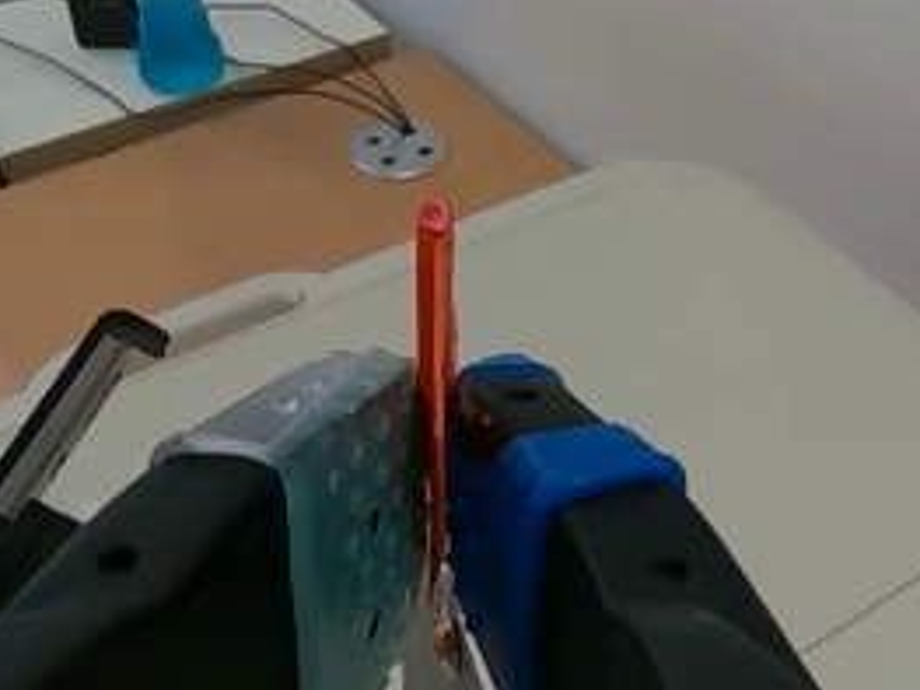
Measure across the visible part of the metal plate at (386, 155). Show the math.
True span ≈ 7.3 cm
Edge pixels: (351, 159), (444, 145)
Span in the image = √((444 - 351)² + (159 - 145)²) = 94 px
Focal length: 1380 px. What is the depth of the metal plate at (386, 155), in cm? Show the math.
Distance from the camera = focal length × true span / span in the image = 1380 × 7.3 / 94 = 107.2 cm
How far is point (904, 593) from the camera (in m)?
0.503
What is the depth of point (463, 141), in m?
1.074
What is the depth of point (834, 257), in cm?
64.0
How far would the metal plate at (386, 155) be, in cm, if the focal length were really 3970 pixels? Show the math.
Distance from the camera = focal length × true span / span in the image = 3970 × 7.3 / 94 = 308.3 cm
